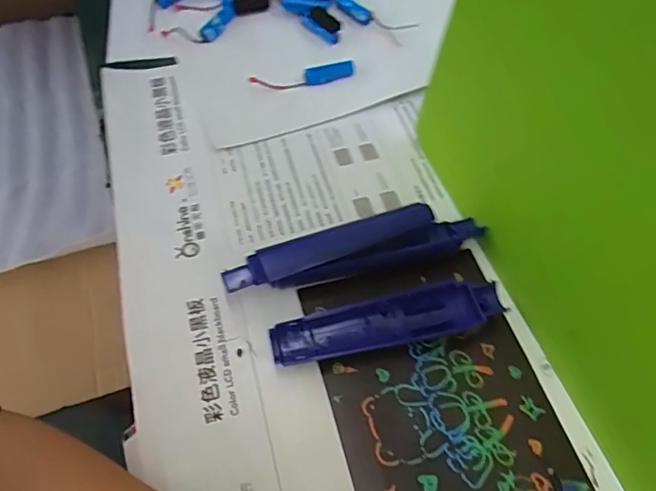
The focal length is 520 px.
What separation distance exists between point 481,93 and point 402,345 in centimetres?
21.4

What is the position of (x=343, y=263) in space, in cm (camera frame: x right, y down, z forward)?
(1.2, 1.4, 38.8)

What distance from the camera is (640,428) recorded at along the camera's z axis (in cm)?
60.0

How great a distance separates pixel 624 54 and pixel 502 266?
0.769 feet

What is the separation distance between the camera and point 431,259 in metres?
0.404

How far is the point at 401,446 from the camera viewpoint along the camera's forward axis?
338 mm

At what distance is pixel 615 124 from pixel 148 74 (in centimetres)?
44.1

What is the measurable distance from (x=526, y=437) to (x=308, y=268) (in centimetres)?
18.7

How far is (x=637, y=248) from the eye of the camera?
55.9 centimetres

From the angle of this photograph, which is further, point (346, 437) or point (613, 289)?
point (613, 289)

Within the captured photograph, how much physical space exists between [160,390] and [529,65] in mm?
367

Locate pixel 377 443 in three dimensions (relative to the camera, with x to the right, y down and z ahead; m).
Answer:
(0.032, 0.129, 0.339)

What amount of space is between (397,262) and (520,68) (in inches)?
7.15

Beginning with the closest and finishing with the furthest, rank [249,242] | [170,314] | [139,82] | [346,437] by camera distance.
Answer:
1. [346,437]
2. [170,314]
3. [249,242]
4. [139,82]

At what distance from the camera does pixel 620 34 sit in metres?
0.416

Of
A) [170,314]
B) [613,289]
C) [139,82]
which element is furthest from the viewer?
[613,289]

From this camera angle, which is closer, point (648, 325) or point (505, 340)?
point (505, 340)

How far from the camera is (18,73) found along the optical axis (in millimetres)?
697

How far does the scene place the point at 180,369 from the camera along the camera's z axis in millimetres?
357

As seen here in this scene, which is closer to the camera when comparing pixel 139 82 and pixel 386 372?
pixel 386 372

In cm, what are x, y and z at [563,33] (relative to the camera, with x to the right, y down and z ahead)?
(18.0, -16.2, 39.7)

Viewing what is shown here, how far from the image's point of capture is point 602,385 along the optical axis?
0.605m

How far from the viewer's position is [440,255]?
15.88 inches
